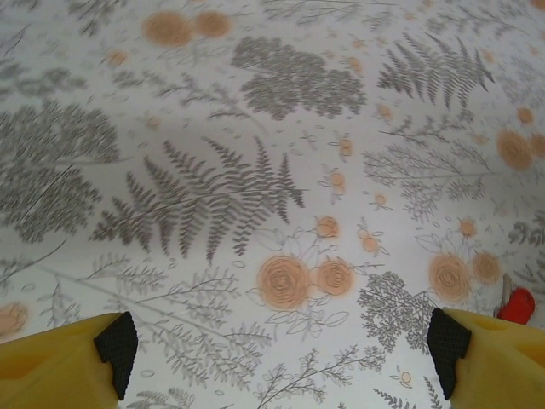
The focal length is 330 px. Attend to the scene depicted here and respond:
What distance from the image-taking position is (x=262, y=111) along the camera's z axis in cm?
28.9

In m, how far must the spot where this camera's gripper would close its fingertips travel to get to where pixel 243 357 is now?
0.150

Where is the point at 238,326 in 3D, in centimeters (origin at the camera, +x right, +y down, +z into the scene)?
(-2.5, 8.5, 23.0)

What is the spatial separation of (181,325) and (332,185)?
16.0 centimetres

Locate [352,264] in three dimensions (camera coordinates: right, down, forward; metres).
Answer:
(0.061, 0.047, 0.265)

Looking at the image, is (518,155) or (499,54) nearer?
(518,155)

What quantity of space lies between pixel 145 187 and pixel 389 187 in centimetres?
20.5

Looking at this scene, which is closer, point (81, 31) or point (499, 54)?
point (81, 31)

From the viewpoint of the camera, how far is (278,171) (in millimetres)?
274

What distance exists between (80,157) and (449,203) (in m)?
0.313

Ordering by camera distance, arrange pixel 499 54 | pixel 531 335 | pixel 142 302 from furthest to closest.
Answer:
pixel 499 54 > pixel 142 302 > pixel 531 335

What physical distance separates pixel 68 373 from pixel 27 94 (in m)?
0.256

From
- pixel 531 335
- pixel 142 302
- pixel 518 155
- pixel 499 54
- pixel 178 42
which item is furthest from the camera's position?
pixel 499 54

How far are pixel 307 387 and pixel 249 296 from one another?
0.243 feet

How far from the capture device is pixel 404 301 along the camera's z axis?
0.872ft

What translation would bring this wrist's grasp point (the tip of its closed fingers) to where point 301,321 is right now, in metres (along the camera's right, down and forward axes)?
(0.017, 0.051, 0.148)

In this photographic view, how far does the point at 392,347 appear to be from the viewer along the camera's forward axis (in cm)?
25.1

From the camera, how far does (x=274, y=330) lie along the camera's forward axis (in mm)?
235

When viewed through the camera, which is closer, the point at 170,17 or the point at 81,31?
the point at 81,31

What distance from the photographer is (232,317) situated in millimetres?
231

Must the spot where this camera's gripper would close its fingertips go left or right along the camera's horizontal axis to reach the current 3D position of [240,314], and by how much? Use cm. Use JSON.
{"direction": "left", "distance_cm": 2.6}

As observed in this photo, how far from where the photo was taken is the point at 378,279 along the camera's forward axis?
0.873 feet

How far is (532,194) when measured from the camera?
33.7 centimetres

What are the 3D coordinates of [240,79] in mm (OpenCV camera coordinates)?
(-31, -111, 293)

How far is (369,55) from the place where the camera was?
0.341m

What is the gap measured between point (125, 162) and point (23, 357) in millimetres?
195

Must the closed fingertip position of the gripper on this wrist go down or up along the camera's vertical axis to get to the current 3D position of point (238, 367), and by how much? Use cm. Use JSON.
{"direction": "down", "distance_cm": 7.5}
